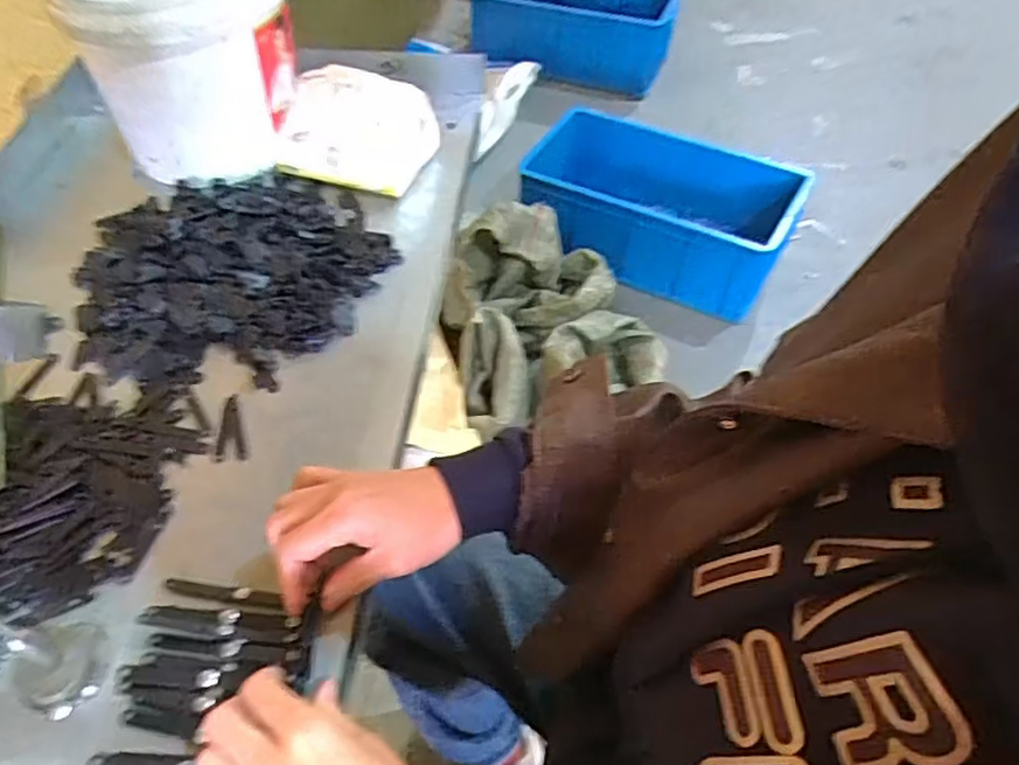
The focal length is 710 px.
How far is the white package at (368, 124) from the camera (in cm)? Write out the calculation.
Edge pixels: (288, 111), (439, 149)
True span ≈ 13.0 cm
Span in the image = sqrt((439 - 288)^2 + (149 - 111)^2) = 156 px
Depth = focal length * true span / span in the image = 710 * 13.0 / 156 = 59.2 cm
